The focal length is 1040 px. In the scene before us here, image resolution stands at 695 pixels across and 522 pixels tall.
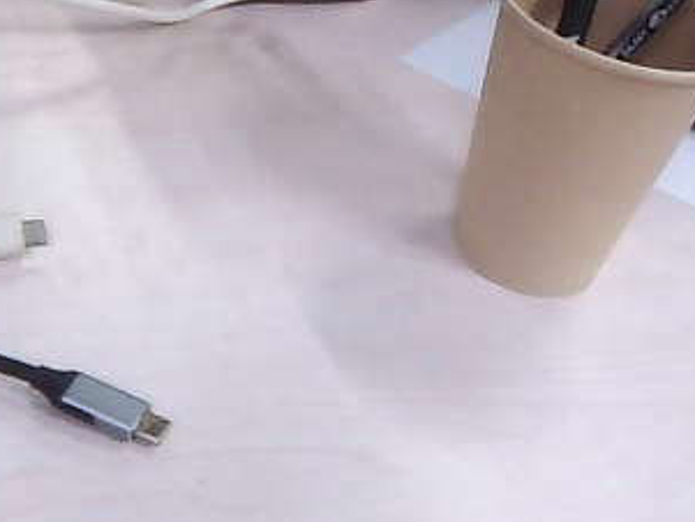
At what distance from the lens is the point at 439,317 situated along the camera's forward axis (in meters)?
0.335

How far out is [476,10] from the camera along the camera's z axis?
52.4 centimetres

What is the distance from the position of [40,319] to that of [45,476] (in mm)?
55

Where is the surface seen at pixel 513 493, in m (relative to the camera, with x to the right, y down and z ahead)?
(0.045, 0.062, 0.285)

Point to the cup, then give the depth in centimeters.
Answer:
(573, 144), 31.0 centimeters

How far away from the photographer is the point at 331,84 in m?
0.436

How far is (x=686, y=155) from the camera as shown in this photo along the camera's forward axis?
454mm

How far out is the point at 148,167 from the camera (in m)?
0.362

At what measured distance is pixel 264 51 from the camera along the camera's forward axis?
44.4 centimetres

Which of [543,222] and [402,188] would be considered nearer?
[543,222]

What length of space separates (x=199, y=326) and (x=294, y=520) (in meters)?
0.070

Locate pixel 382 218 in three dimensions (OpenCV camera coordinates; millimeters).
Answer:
(12, -15, 370)

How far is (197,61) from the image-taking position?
0.425 meters

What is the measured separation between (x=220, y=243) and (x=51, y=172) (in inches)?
2.49

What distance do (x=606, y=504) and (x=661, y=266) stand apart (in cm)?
12.3

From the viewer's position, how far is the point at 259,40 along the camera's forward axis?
45.1cm

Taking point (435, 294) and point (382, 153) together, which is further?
point (382, 153)
